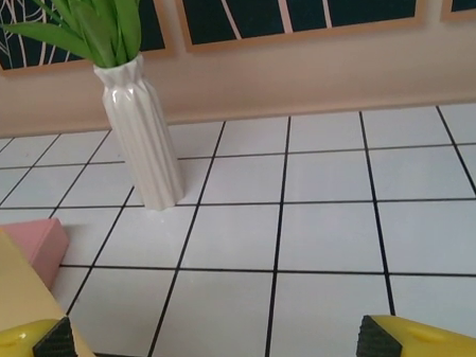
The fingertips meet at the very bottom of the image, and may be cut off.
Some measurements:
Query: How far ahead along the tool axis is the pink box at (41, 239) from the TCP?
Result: 303 mm
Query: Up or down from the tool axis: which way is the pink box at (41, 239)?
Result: down
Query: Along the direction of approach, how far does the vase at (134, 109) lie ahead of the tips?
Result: 351 mm
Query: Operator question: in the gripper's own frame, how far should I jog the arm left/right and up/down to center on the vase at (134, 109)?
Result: left by 76 mm, down by 49 mm
